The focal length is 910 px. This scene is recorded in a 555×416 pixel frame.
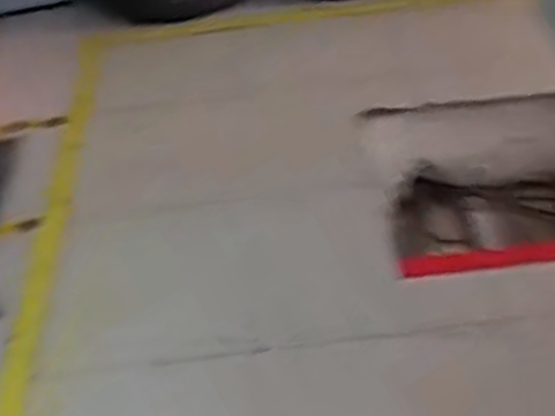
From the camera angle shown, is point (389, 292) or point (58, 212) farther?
point (58, 212)

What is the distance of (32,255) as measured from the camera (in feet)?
7.932

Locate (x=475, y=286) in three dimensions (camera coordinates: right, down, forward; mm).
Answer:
(457, 179, 2121)

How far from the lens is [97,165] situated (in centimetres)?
251.9

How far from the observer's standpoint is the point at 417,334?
87.10 inches

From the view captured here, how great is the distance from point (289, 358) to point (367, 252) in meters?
0.326

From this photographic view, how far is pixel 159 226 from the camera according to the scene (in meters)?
2.388

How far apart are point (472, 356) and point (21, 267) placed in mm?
1159

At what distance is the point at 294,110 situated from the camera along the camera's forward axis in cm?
245.9

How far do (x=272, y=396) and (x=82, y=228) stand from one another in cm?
66.4

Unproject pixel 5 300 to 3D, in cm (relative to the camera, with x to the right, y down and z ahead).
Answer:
(-68.5, 23.0, 229.8)

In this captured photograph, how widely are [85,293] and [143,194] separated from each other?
0.980 ft

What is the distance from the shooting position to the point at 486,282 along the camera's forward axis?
2.119 metres

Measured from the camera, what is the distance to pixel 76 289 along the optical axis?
2.336m

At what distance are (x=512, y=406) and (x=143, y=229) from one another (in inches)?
39.66

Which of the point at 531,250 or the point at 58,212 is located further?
the point at 58,212

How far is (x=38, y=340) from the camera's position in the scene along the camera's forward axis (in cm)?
228.4

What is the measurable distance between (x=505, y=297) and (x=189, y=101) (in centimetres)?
100.9

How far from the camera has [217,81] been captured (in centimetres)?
253.0

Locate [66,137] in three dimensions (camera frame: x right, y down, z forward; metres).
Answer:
(-0.643, -0.215, 2.742)
